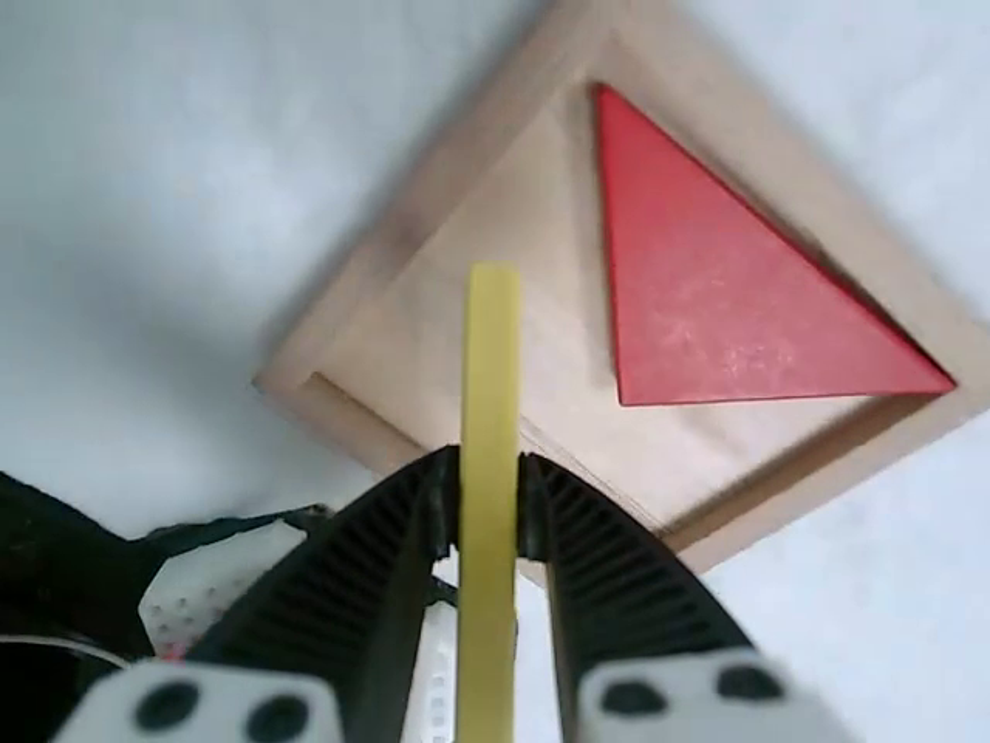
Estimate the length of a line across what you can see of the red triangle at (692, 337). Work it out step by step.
True size ≈ 4.6 cm
Edges: (639, 404), (779, 231)
Size in the image = √((779 - 639)² + (404 - 231)²) = 223 px
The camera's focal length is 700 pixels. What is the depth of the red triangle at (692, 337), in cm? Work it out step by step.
Depth = focal length × true size / size in the image = 700 × 4.6 / 223 = 14.4 cm
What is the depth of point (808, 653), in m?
0.209
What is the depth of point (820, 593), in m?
0.194
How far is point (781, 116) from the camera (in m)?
0.127
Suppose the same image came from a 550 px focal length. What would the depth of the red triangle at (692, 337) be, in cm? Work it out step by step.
Depth = focal length × true size / size in the image = 550 × 4.6 / 223 = 11.3 cm
